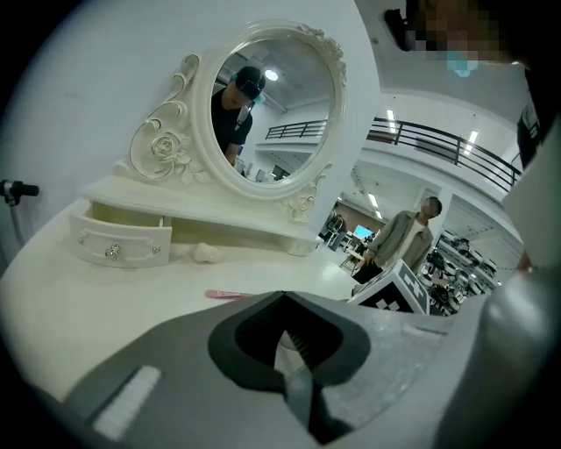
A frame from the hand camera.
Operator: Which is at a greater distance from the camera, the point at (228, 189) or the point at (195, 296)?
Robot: point at (228, 189)
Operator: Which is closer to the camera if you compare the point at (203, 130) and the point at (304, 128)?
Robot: point at (203, 130)
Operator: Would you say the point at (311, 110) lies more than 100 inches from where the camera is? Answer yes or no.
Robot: Yes
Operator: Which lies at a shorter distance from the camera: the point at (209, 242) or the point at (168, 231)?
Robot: point at (168, 231)
